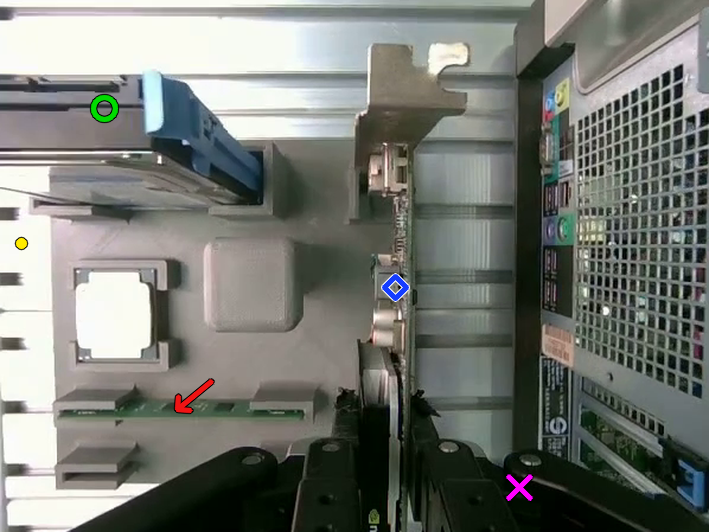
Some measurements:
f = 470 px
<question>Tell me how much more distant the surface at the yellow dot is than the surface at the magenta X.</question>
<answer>About 192 mm.</answer>
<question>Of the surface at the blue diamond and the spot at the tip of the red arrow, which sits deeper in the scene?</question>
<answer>The spot at the tip of the red arrow.</answer>
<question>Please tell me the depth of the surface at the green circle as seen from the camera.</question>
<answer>About 129 mm.</answer>
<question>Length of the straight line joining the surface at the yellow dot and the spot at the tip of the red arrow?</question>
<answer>About 143 mm.</answer>
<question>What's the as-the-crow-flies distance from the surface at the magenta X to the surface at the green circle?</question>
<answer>About 141 mm.</answer>
